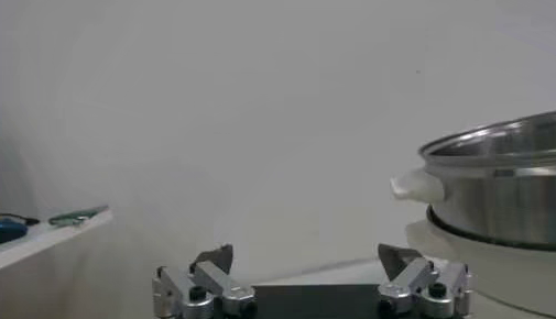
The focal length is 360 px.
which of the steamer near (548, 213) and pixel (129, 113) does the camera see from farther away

pixel (129, 113)

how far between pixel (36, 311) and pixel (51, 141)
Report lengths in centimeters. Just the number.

38.1

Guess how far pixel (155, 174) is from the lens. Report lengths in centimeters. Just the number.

73.9

